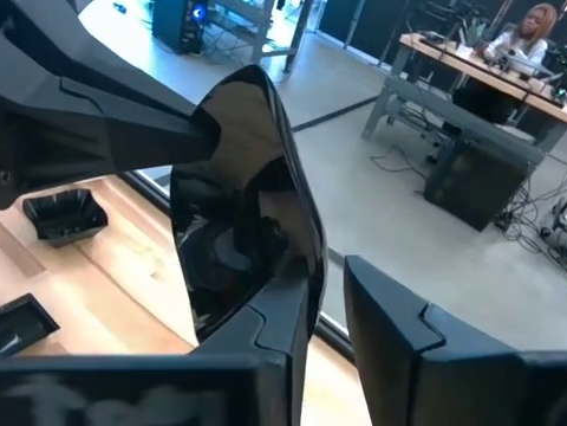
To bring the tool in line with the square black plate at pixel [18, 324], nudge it left.
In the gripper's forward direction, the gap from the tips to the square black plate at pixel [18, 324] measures 0.243 m.
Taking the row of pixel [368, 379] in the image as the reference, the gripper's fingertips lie above it.
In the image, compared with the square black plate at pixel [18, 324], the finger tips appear higher.
